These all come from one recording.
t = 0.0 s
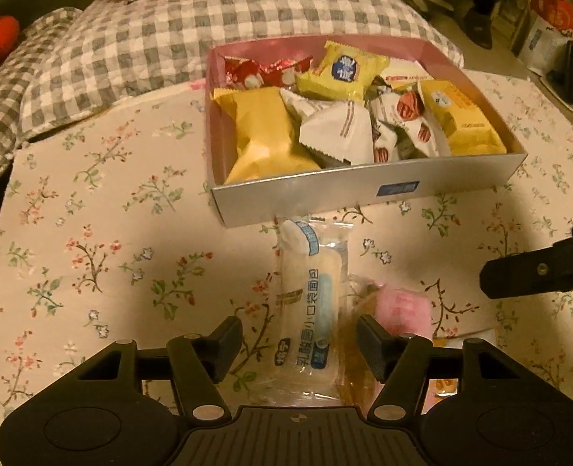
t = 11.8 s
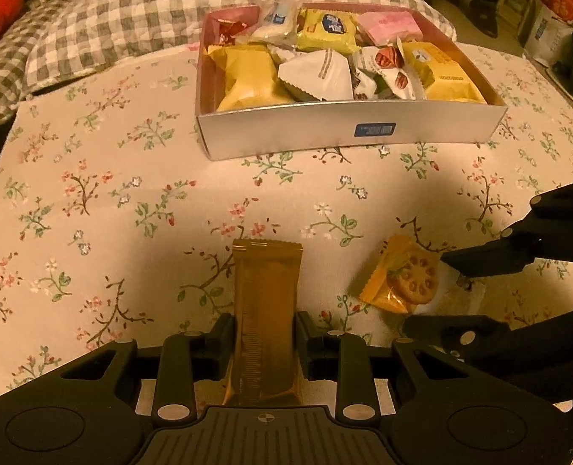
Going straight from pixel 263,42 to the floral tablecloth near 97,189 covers 17.8 cm.
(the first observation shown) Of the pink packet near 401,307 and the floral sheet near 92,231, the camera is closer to the pink packet.
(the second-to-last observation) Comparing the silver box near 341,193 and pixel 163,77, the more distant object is pixel 163,77.
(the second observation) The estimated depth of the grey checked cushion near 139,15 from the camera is 27.3 cm.
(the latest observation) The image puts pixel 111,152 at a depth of 23.3 cm.
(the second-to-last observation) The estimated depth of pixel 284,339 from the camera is 16.1 cm.
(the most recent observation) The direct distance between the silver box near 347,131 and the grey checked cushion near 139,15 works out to 28.2 cm.
